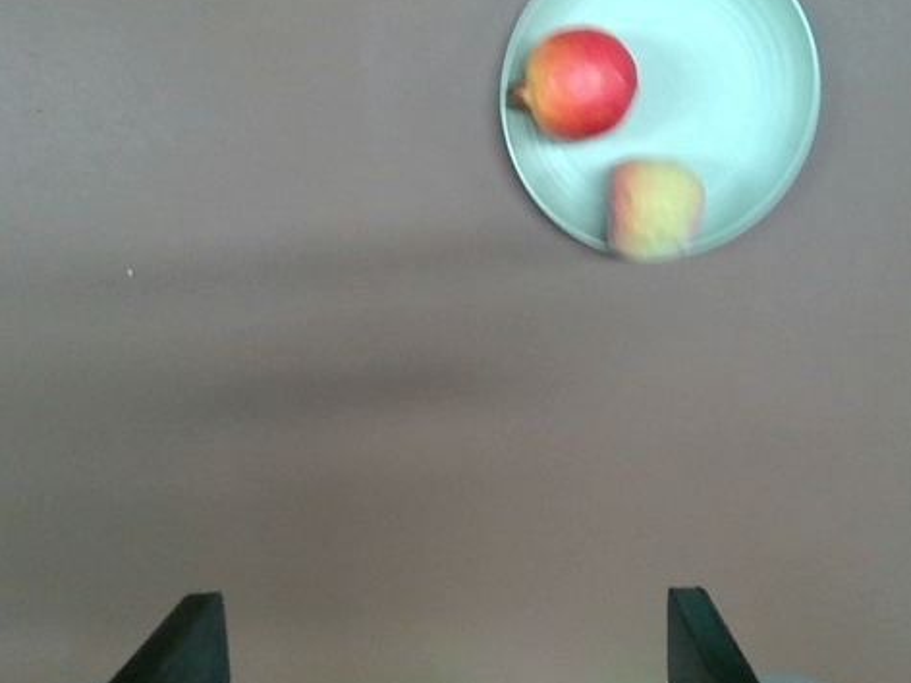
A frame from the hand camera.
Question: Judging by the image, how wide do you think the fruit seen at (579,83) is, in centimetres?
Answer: I'd put it at 7.1 cm.

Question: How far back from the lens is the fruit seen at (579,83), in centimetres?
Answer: Depth: 47.9 cm.

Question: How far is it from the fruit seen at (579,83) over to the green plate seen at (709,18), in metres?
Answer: I get 0.132 m.

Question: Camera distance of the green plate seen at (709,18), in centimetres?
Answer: Somewhere near 53.5 cm.

